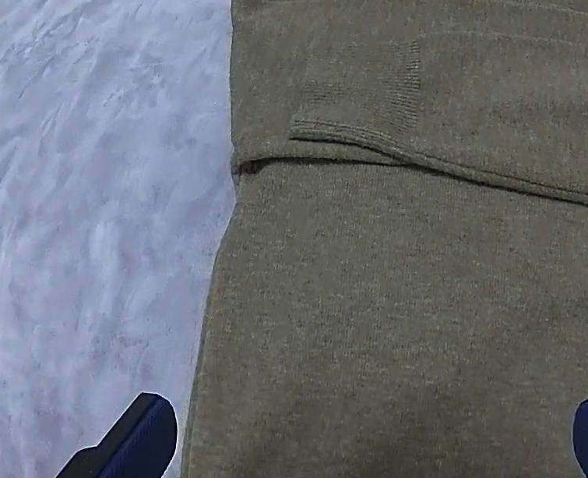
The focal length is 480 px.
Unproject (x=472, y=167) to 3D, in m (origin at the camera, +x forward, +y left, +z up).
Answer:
(0.272, -0.106, 0.044)

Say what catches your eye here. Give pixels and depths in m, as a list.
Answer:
- mottled lilac blanket (56, 196): 0.344 m

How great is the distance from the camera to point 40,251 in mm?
334

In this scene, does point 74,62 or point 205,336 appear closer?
point 205,336

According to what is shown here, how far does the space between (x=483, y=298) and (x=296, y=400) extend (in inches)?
4.63

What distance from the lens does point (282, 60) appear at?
1.057ft

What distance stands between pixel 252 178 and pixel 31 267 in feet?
0.624

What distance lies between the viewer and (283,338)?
26.7cm

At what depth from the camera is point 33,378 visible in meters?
0.307

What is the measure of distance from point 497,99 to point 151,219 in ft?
0.796

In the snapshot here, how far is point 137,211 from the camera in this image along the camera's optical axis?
12.67 inches

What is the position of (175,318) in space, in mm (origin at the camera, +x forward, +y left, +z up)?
(293, 75, -49)

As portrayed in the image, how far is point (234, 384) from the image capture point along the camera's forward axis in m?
0.265

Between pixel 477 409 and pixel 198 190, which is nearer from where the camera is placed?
pixel 477 409

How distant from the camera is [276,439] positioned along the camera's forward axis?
0.250 meters

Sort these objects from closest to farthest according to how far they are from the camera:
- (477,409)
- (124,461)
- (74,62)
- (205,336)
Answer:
1. (124,461)
2. (477,409)
3. (205,336)
4. (74,62)

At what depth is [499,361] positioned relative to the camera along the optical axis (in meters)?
0.234

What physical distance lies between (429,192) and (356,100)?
0.080 m
